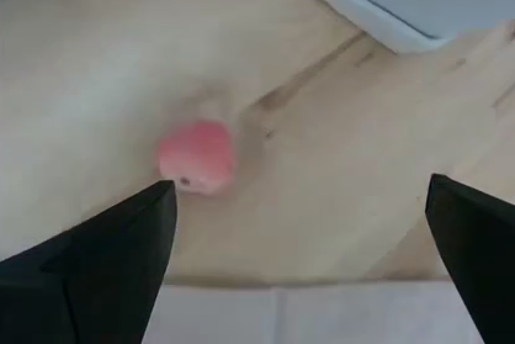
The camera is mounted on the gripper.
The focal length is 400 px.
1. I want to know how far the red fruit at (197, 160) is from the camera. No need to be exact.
16 cm
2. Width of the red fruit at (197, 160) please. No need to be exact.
3 cm
